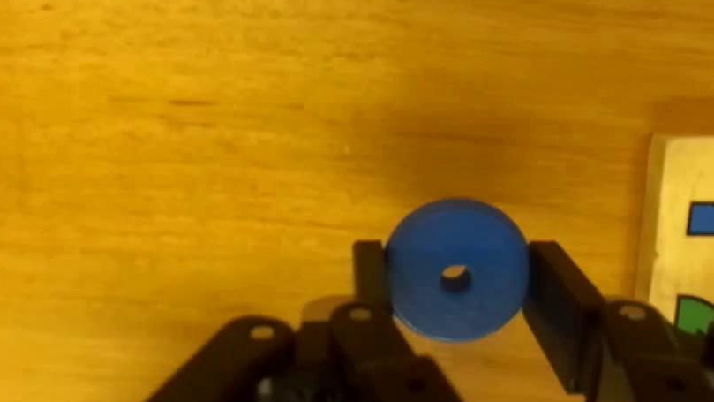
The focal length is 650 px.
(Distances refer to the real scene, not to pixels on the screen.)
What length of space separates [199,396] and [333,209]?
10.3 centimetres

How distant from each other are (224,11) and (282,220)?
6.3 cm

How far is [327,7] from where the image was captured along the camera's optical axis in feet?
0.601

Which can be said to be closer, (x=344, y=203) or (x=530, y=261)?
(x=530, y=261)

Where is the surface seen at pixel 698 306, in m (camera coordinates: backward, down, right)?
(-0.185, 0.030, 0.097)

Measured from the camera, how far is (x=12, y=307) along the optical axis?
0.691 ft

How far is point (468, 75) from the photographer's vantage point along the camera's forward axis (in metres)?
0.186

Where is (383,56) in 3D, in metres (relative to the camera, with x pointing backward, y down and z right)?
(-0.186, -0.041, 0.007)

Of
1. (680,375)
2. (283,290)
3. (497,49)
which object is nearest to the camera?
(680,375)

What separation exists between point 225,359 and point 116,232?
10.9 cm

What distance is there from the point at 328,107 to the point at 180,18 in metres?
0.049

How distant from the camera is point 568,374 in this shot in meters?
0.141

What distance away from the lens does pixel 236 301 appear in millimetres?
206

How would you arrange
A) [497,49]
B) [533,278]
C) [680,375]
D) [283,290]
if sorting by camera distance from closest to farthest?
1. [680,375]
2. [533,278]
3. [497,49]
4. [283,290]

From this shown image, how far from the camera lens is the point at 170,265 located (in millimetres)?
204

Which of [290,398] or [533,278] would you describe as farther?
[533,278]

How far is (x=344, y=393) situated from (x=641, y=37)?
0.131 m

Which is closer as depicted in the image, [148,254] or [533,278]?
[533,278]

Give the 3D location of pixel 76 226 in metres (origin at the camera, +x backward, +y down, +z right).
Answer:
(-0.203, 0.008, -0.088)

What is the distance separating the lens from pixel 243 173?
196mm

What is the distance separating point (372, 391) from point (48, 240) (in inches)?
5.88

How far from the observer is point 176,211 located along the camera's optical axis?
200mm

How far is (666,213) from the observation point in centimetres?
18.2
